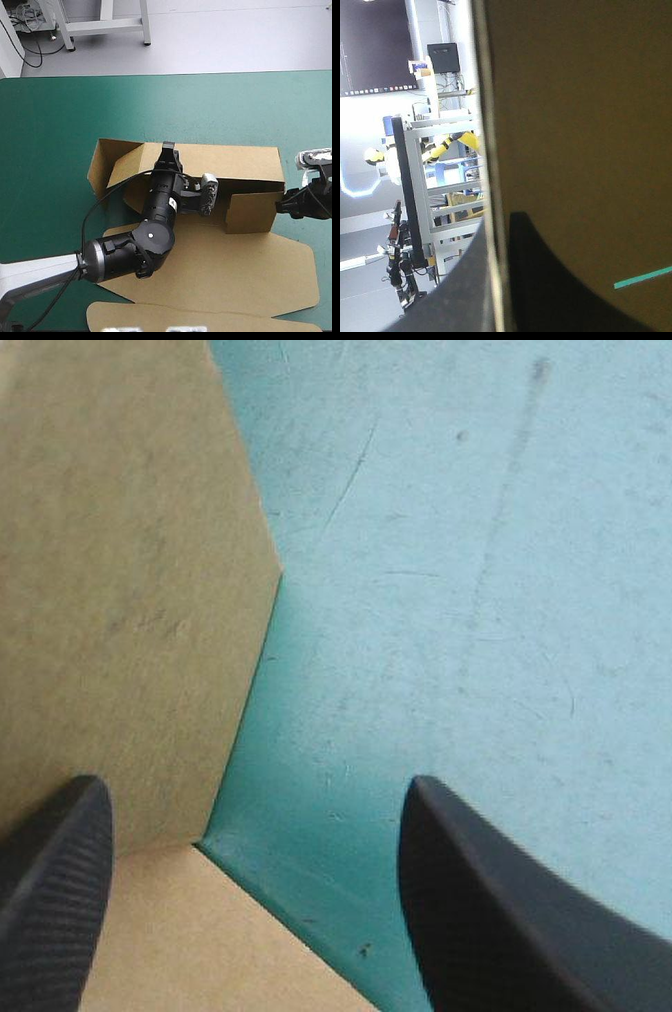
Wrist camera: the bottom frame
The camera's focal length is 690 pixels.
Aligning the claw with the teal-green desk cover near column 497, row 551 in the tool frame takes eighty-eight millimetres to the right and seventeen millimetres up.
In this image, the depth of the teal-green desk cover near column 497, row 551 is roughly two hundred forty-six millimetres.
